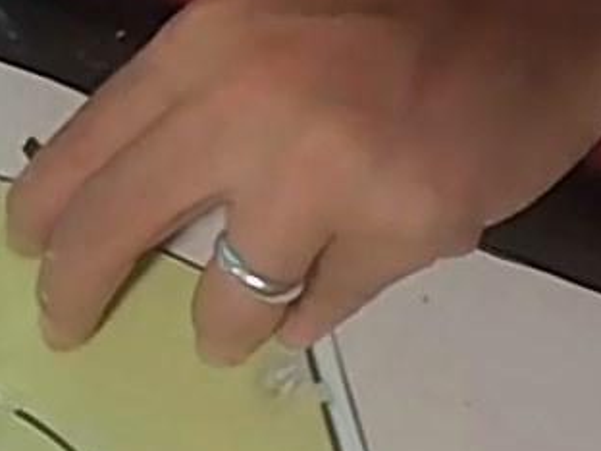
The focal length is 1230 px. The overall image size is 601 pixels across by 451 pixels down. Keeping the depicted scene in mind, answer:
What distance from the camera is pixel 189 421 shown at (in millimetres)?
300

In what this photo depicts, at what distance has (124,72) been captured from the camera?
27.3 centimetres

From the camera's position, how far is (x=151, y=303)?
0.306m

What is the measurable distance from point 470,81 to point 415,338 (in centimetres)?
8.5

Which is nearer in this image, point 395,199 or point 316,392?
point 395,199

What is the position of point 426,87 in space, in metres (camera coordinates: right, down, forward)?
(0.025, -0.027, 0.242)

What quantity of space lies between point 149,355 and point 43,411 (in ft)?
0.096

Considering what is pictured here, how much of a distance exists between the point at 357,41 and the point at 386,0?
0.038ft

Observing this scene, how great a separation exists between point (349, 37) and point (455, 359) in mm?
99

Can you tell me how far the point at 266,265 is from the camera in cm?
25.0

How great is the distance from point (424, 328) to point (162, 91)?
0.094 m

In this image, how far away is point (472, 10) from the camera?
0.248m

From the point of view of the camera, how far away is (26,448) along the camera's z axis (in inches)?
11.71

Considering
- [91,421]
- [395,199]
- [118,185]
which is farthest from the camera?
[91,421]

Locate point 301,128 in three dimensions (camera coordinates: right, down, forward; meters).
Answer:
(0.000, -0.019, 0.239)

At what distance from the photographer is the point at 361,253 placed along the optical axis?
251 mm

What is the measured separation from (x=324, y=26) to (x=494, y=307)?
9.5 cm

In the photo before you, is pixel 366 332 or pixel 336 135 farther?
pixel 366 332

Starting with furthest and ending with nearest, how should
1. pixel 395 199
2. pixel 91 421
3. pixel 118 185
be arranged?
pixel 91 421 → pixel 118 185 → pixel 395 199

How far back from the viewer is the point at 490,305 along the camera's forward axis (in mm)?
307

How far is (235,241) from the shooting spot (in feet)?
0.831

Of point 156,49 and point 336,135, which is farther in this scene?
point 156,49

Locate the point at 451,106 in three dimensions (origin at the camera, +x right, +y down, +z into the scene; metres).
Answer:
(0.030, -0.023, 0.242)
